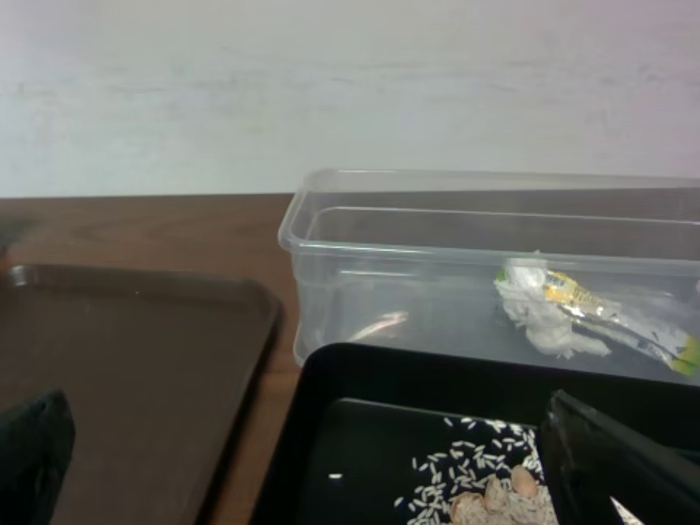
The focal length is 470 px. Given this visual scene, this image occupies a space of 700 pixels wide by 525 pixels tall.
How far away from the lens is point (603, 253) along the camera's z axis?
39.6cm

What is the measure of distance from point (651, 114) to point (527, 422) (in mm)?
443

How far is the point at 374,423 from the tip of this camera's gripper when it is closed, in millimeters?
218

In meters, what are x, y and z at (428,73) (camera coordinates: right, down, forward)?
(0.086, -0.213, 0.543)

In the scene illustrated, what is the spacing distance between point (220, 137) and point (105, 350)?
319 millimetres

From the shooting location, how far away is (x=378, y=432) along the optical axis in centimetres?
29.5

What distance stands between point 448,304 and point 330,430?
0.110 metres

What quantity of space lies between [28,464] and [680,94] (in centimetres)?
67.5

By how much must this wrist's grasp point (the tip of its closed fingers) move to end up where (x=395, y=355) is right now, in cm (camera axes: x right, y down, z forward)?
(3.8, 2.3, 20.2)

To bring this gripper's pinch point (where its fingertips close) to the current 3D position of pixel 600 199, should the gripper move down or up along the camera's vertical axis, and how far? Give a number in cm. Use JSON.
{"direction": "up", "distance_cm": 8.3}

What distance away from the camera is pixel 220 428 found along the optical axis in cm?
29.1

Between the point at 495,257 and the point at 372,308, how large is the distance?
83 millimetres

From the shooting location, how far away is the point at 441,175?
38.3 cm

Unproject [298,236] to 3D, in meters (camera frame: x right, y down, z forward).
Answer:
(-0.036, -0.018, 0.323)

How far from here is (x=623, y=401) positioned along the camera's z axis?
0.933 feet

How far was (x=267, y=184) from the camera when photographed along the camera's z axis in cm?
61.0

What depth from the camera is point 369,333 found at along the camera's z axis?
0.339 metres

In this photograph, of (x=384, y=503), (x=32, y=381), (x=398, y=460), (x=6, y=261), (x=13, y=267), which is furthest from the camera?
(x=6, y=261)

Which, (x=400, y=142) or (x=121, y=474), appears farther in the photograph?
(x=400, y=142)

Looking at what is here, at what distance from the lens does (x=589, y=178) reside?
0.382 meters

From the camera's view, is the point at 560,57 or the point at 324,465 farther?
the point at 560,57

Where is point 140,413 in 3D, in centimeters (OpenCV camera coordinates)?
(-13.9, 10.1, 30.1)

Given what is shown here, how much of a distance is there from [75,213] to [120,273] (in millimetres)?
207

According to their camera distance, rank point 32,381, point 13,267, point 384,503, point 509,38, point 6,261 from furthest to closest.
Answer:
point 509,38, point 6,261, point 13,267, point 32,381, point 384,503

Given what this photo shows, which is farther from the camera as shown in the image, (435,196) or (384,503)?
(435,196)

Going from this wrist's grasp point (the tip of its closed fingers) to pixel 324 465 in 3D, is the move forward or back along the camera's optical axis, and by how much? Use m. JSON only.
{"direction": "forward", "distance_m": 0.179}

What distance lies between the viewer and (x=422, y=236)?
1.337ft
